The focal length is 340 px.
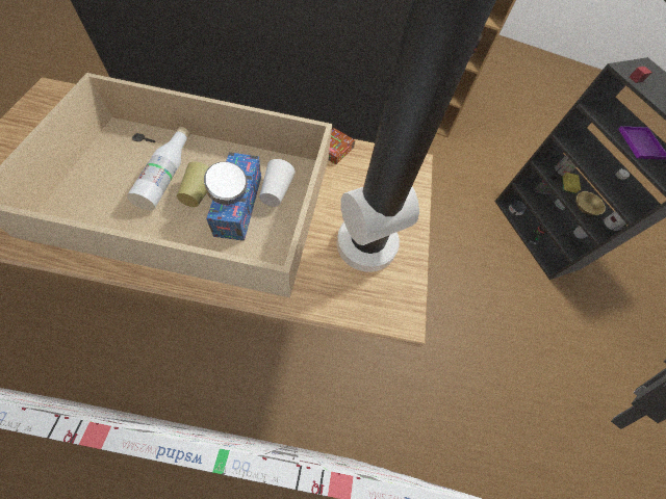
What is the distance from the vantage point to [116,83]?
812mm

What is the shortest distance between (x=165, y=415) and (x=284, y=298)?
3.203 ft

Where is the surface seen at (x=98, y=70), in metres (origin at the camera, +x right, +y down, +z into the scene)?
(-1.548, -1.184, 2.250)

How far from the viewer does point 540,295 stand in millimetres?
1723

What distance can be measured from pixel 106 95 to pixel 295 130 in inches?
18.91

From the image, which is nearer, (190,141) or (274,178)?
(274,178)

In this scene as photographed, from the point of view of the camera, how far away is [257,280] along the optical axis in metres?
0.66

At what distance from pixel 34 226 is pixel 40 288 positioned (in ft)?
3.79

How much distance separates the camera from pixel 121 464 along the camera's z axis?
4.028ft

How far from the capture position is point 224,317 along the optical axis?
152.2 cm

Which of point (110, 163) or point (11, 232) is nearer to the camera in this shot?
point (11, 232)

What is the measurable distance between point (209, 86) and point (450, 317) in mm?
1398

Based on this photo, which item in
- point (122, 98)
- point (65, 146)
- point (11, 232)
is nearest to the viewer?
point (11, 232)

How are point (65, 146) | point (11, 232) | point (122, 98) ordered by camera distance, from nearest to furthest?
point (11, 232) → point (65, 146) → point (122, 98)

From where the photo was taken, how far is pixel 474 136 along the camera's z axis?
7.436ft

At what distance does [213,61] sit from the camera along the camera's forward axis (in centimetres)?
110.7

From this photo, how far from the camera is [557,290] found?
5.729 feet

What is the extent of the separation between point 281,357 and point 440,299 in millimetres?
801

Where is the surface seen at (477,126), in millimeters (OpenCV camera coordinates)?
(981, -839, 2321)

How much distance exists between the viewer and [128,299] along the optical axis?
4.992 feet

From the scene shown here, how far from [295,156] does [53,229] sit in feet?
1.77

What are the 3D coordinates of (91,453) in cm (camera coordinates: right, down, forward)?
(-87.6, 74.0, 123.5)
